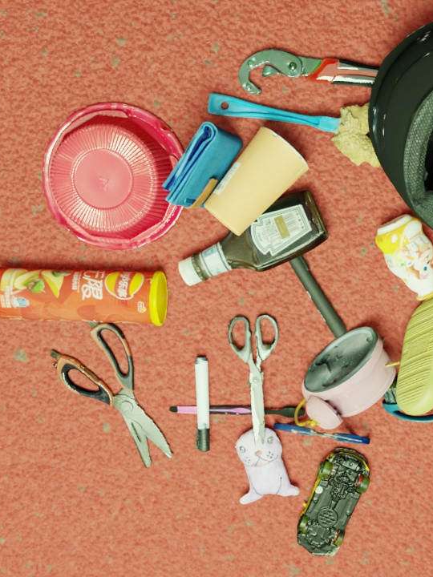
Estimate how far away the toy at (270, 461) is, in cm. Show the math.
Edges: (250, 429), (250, 503)
Physical span across the view ≈ 10.1 cm
Span in the image = 503 - 429 = 74 px
Focal length ≈ 740 px
Depth = focal length · physical span / span in the image = 740 · 10.1 / 74 = 101.0 cm
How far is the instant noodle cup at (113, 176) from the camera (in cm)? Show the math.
Edges: (113, 102), (113, 249)
Physical span across the view ≈ 18.7 cm
Span in the image = 249 - 102 = 147 px
Depth = focal length · physical span / span in the image = 740 · 18.7 / 147 = 94.1 cm
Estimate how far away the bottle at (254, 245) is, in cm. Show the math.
Edges: (186, 284), (318, 209)
Physical span across the view ≈ 19.6 cm
Span in the image = √((318 - 186)² + (284 - 209)²) = 152 px
Depth = focal length · physical span / span in the image = 740 · 19.6 / 152 = 95.4 cm
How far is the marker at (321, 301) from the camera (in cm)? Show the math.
Edges: (294, 257), (342, 335)
Physical span across the view ≈ 12.1 cm
Span in the image = √((342 - 294)² + (335 - 257)²) = 92 px
Depth = focal length · physical span / span in the image = 740 · 12.1 / 92 = 97.3 cm
